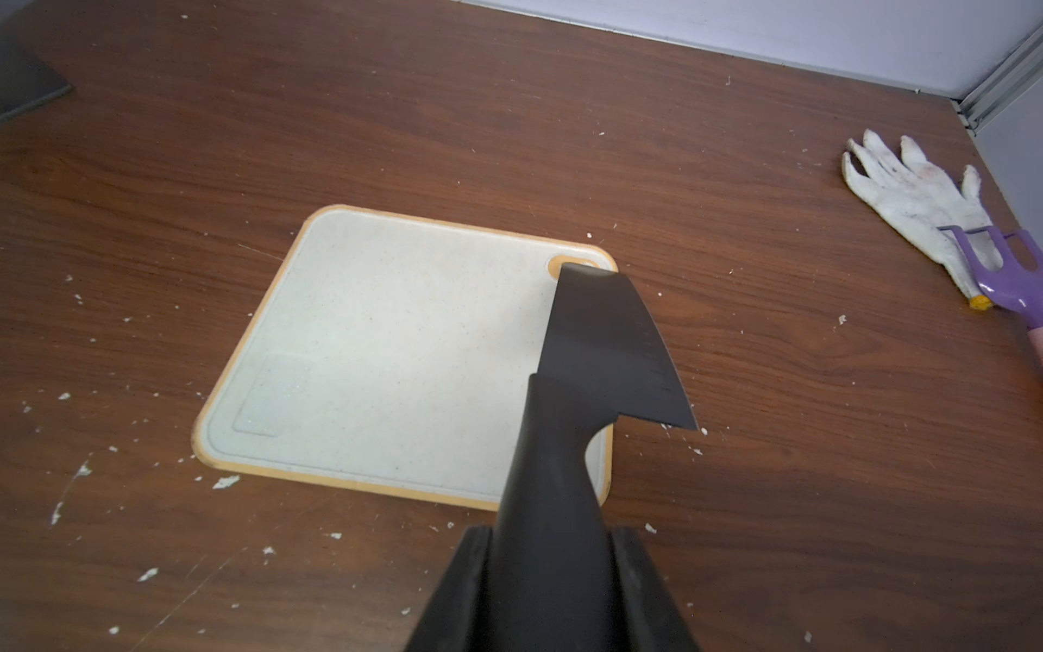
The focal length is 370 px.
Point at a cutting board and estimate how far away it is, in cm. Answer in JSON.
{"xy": [367, 392], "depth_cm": 25.4}
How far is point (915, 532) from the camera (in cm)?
24.2
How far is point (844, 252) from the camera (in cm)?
35.8
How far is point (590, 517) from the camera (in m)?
0.082
